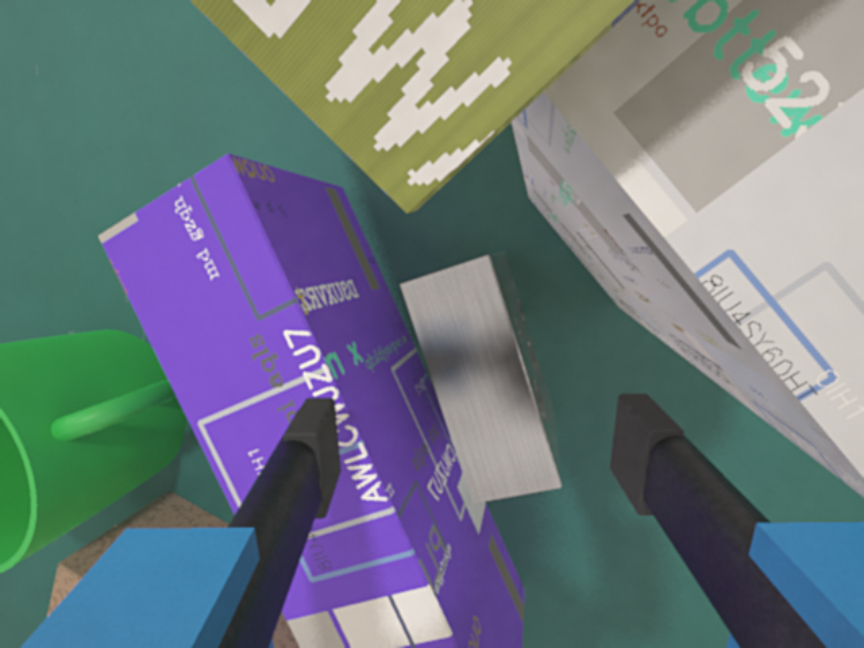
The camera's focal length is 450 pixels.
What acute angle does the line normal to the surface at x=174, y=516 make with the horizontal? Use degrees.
0 deg
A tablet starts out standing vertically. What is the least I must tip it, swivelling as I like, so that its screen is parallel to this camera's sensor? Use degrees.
73 deg
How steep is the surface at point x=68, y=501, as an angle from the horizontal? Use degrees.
89 deg
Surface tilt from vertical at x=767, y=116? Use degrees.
90 deg
